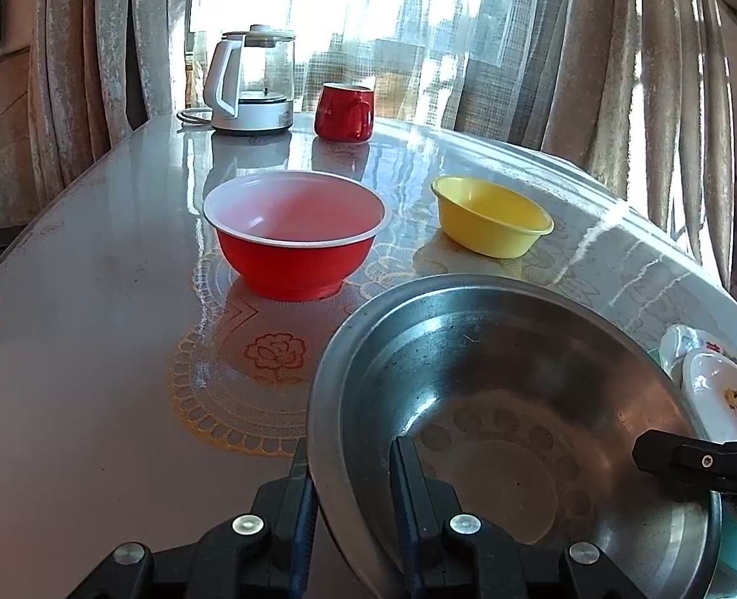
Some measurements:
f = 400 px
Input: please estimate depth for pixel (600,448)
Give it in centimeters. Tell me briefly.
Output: Along the camera's viewing axis, pixel (600,448) is 16.1 cm out.
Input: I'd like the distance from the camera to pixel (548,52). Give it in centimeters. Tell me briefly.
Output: The camera is separated from pixel (548,52) by 89.9 cm.
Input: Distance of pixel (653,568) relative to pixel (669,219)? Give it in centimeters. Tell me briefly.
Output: In the real scene, pixel (669,219) and pixel (653,568) are separated by 115.3 cm, point to point.
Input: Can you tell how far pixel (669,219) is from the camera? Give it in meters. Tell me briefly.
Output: In camera coordinates, pixel (669,219) has a depth of 0.886 m.
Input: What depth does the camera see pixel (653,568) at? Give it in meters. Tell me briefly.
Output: The depth of pixel (653,568) is 0.097 m.
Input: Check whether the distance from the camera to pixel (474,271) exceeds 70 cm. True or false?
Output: false
